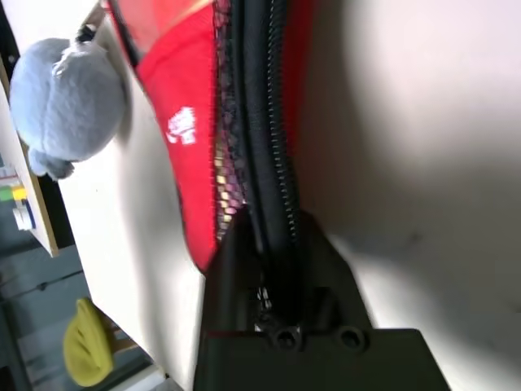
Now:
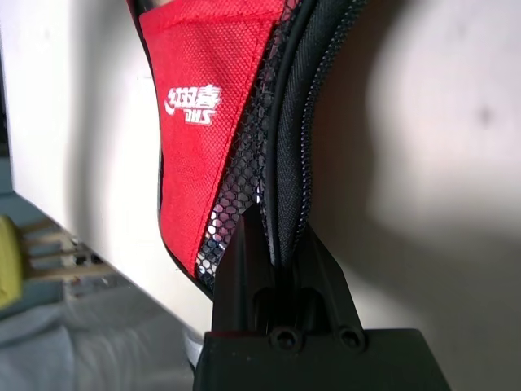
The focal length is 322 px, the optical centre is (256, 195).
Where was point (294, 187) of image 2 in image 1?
moved
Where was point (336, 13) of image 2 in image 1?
on the gripper
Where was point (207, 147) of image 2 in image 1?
moved
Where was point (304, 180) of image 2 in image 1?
moved
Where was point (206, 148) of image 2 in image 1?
moved
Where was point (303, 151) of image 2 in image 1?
moved
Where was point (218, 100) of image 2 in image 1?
moved
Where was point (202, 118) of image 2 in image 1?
moved
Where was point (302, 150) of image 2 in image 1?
moved
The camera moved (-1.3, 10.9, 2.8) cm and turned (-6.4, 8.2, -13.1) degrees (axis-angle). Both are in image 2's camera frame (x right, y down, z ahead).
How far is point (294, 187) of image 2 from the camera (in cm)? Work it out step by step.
In image 1: it moved, so can't triangulate
Depth ≈ 10.1 cm
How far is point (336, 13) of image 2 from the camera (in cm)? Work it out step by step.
In image 1: it moves with the camera, so can't triangulate
Depth ≈ 8.7 cm
